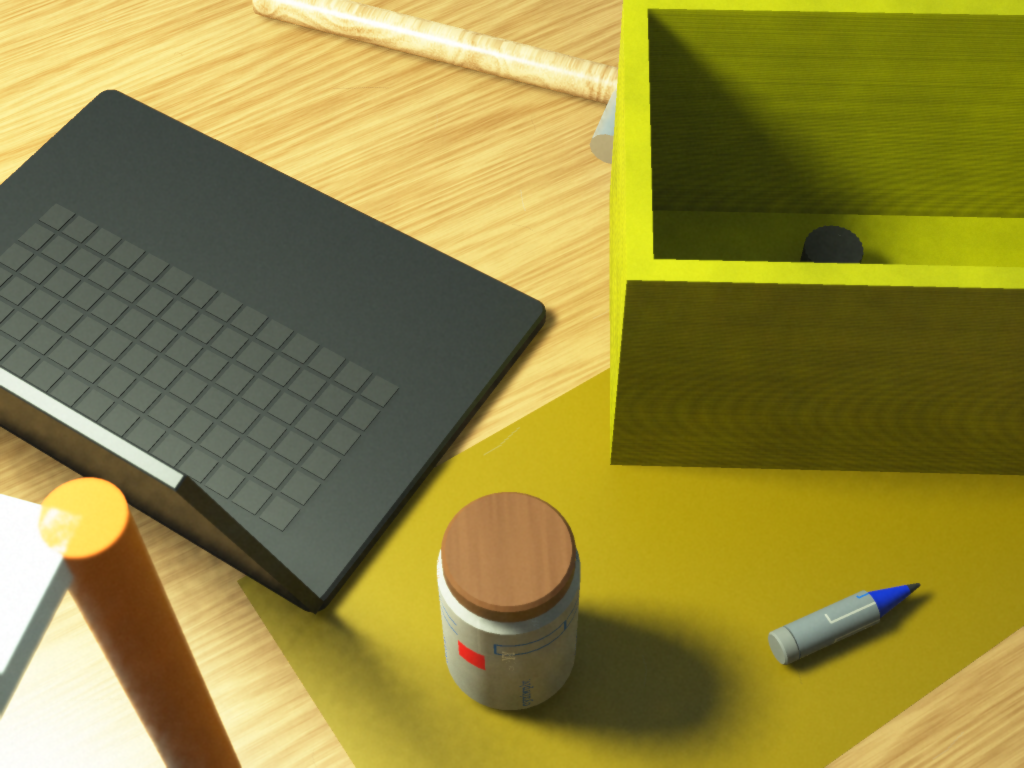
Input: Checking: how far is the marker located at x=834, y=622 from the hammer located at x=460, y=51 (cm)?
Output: Estimated: 46.5 cm.
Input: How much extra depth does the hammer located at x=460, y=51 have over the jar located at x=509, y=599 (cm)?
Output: 33.5 cm more distance.
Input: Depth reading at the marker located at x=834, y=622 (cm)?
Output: Roughly 78.9 cm from the viewpoint.
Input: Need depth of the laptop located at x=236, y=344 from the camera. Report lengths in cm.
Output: Its depth is about 89.8 cm.
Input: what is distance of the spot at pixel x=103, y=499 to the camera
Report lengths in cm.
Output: Somewhere near 30.9 cm.
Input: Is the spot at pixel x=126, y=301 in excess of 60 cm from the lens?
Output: Yes
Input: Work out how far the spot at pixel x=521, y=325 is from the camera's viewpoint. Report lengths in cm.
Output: Looks like 90.5 cm.
